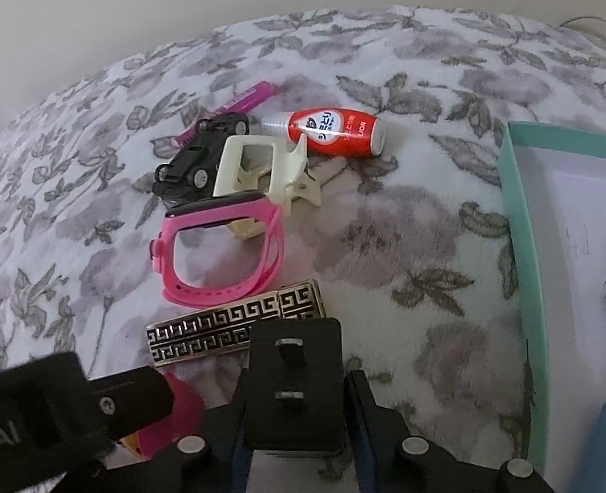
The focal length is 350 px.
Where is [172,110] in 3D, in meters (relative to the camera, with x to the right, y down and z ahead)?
(-0.113, -0.122, 0.279)

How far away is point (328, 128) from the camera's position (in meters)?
0.186

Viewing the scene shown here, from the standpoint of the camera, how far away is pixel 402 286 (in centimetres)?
14.7

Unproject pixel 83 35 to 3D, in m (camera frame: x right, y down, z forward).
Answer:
(-0.350, -0.357, 0.413)

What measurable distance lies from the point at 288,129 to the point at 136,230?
114 millimetres

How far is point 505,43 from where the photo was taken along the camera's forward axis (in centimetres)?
23.2

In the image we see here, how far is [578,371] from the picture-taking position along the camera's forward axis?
0.340ft

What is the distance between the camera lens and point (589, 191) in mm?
142

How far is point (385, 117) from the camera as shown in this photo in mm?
205

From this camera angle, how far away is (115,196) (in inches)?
9.28

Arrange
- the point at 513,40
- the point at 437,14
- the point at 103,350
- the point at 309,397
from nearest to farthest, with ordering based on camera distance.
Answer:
the point at 309,397, the point at 103,350, the point at 513,40, the point at 437,14

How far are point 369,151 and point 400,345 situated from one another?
0.334 ft

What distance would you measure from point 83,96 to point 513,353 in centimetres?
55.3

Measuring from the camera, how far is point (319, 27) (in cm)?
30.0

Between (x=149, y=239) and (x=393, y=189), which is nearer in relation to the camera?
(x=393, y=189)

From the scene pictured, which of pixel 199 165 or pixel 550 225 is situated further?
pixel 199 165

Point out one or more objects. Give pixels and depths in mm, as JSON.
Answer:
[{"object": "gold patterned bar", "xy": [230, 330], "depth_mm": 139}, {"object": "pink watch", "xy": [219, 250], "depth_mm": 182}, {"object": "red bottle", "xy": [333, 132], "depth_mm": 185}, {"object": "cream hair clip", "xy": [264, 175], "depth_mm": 180}, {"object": "teal-rimmed box", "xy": [521, 227], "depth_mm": 124}, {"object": "black toy car", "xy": [201, 158], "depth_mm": 192}]

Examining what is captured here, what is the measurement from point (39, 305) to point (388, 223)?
24.1cm
